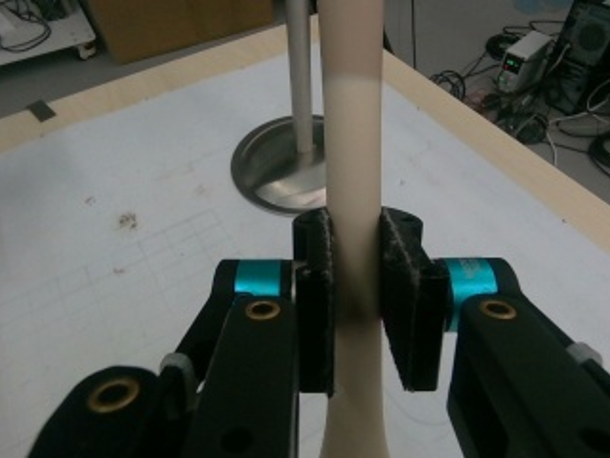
Pixel [14, 187] is at a depth of forty-two centimetres.
The actual distance between pixel [241, 321] and pixel [506, 92] is close to one hundred seventy-two centimetres.
Checking pixel [60, 388] against pixel [107, 197], the farther from the camera turns out to be pixel [107, 197].
Of the pair pixel [241, 321] and pixel [506, 92], the one farther out is pixel [506, 92].
